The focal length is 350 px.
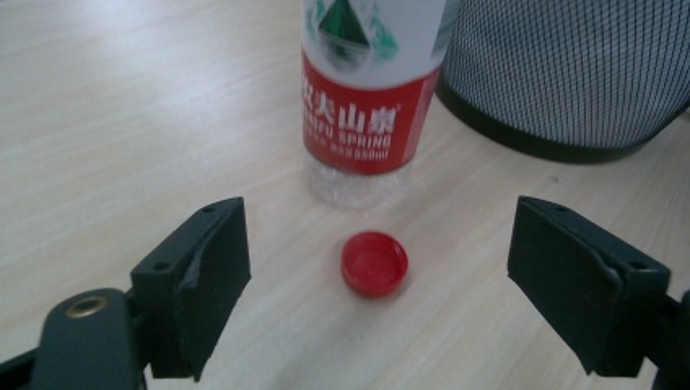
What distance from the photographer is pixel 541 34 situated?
0.20m

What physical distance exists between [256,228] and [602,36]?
0.697 ft

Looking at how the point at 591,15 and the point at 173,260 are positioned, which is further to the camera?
the point at 591,15

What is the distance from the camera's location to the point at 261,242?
0.19m

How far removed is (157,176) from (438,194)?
0.17 m

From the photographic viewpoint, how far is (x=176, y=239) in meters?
0.07

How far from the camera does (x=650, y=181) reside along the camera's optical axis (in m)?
0.25

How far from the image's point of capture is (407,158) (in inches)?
7.04

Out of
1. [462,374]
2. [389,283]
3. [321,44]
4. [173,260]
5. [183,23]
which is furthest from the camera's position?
[183,23]

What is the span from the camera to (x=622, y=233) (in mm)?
213

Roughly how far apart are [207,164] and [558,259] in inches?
7.63

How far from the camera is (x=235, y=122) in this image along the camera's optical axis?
9.61 inches

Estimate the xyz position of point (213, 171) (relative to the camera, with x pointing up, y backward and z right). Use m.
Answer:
(0.015, -0.214, -0.080)

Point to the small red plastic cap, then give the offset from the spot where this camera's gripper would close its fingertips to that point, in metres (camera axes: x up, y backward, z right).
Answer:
[371,262], offset (-0.027, -0.067, 0.004)

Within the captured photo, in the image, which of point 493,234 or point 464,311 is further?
point 493,234

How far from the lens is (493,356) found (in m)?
0.16

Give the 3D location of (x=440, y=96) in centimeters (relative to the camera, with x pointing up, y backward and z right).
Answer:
(8.0, -28.5, 7.7)

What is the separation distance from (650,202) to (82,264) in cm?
33.6
